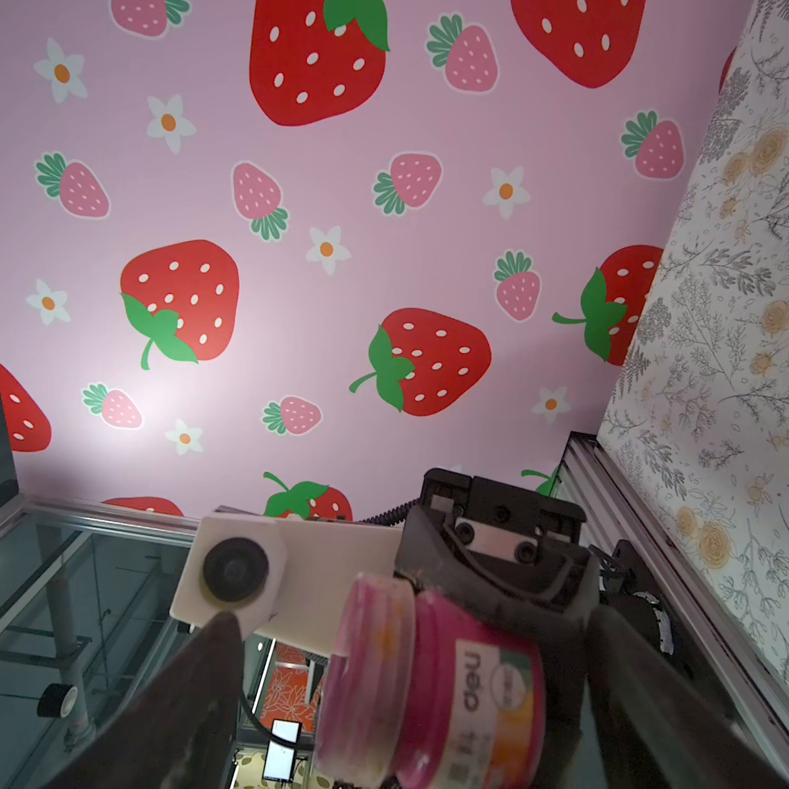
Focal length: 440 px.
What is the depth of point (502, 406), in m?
0.713
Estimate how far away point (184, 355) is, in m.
0.684
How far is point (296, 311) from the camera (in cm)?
65.6
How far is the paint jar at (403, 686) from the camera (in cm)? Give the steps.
Physical span ≈ 3.9 cm
Edge pixels: (327, 674), (543, 708)
Span in the image = √((543 - 327)² + (708 - 674)²) = 219 px
Depth = focal length · physical span / span in the image = 440 · 3.9 / 219 = 7.8 cm
